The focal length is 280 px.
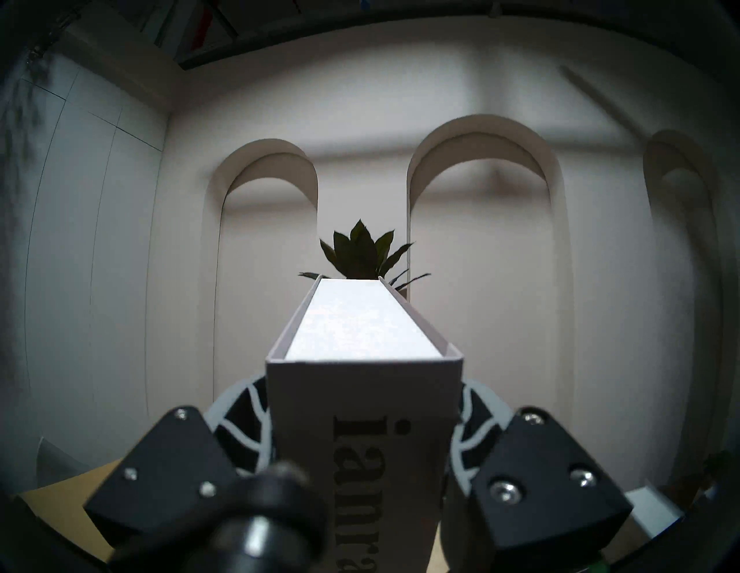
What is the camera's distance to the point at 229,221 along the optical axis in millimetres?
1882

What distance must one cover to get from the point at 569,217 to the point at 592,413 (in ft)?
3.129

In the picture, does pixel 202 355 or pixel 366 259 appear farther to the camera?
pixel 202 355

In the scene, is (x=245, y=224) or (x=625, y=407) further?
(x=245, y=224)

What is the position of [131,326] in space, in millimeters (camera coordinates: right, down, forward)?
(-1477, 270, 1610)

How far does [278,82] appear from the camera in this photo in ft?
5.529

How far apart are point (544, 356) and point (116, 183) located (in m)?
2.669

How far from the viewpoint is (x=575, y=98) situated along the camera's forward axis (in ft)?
4.197

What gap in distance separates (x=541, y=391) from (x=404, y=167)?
1399 millimetres

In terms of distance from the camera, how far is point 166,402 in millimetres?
1662

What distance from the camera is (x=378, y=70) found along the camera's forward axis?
1.543m

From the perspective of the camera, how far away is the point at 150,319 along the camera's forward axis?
67.74 inches

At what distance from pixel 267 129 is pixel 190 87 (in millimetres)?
922

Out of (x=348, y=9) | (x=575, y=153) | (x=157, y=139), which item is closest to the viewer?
(x=575, y=153)

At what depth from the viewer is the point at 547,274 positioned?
1.428m

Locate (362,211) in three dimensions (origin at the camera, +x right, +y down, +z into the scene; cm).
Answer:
(0.1, -38.9, 148.4)

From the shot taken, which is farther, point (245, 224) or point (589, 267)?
point (245, 224)

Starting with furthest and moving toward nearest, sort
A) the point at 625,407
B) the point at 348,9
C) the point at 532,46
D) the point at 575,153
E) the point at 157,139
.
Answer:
the point at 157,139
the point at 348,9
the point at 532,46
the point at 575,153
the point at 625,407

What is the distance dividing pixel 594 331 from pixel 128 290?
8.576ft

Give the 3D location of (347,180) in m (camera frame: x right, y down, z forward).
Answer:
(-0.086, -0.569, 1.520)

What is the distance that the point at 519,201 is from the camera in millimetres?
1492

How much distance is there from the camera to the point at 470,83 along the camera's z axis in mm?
1418

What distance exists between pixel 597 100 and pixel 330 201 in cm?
162.3
